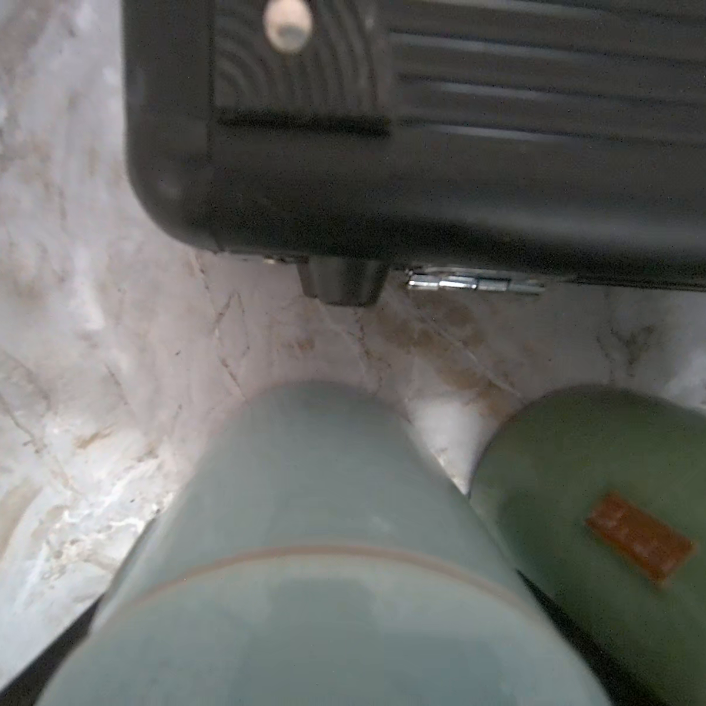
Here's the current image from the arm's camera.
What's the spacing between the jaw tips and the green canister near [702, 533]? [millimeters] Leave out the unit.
75
